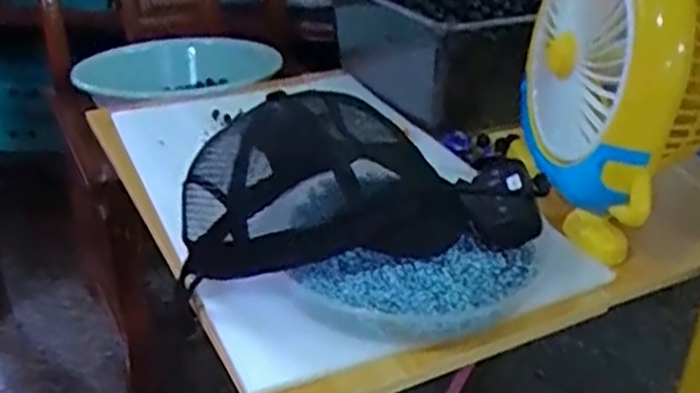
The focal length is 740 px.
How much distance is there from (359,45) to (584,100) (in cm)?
42.8

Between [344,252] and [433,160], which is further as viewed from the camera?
[433,160]

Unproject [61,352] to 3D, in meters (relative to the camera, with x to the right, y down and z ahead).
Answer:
(-0.486, 0.264, 1.255)

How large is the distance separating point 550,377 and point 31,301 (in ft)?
3.093

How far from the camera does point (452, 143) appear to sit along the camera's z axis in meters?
0.814

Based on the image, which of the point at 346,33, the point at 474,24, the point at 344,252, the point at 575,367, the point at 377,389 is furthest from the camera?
the point at 575,367

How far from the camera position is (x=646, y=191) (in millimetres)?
597

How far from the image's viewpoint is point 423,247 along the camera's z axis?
0.589 m

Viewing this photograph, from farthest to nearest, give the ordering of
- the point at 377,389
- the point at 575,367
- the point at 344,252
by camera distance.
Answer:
the point at 575,367 → the point at 344,252 → the point at 377,389

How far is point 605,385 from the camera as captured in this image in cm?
117.9

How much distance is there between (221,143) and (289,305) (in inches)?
5.41

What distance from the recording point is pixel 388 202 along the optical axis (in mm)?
570

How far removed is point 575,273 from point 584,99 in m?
0.155

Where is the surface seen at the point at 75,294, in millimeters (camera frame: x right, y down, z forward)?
(-498, 179, 1354)

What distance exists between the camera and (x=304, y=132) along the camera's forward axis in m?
0.637

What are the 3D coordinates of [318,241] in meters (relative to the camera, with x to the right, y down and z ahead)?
(-0.024, 0.035, 0.566)

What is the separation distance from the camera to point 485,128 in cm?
86.6

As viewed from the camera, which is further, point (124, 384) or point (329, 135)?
point (124, 384)

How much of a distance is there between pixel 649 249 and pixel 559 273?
0.137 m

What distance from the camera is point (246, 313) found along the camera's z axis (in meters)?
0.561

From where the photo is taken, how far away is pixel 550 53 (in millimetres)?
682

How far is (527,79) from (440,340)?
324 millimetres
